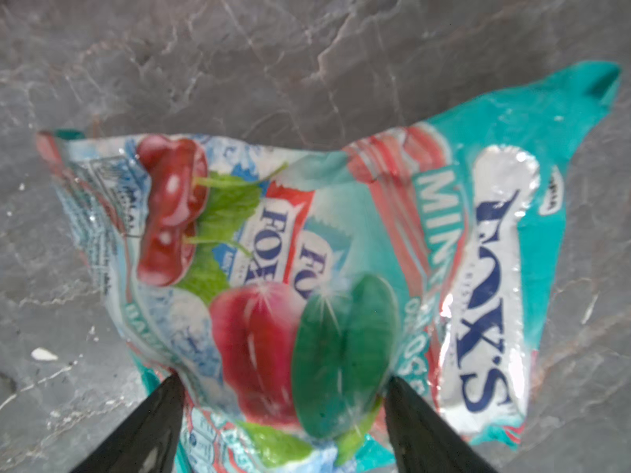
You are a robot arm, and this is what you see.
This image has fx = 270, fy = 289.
Guess how far the spot at pixel (102, 127) is from the lens. (Unit: cm)
The depth of the spot at pixel (102, 127) is 8.0 cm.
Guess how far the spot at pixel (583, 371) is from the lens. (Unit: cm)
The depth of the spot at pixel (583, 371) is 14.3 cm.
Guess how far the spot at pixel (77, 307) is from the lens. (Unit: cm)
The depth of the spot at pixel (77, 307) is 9.1 cm.
Guess how far the spot at pixel (483, 408) is from the lens. (Unit: cm)
The depth of the spot at pixel (483, 408) is 9.5 cm.
Guess how far the spot at pixel (277, 28) is from the lens. (Unit: cm)
The depth of the spot at pixel (277, 28) is 8.3 cm.
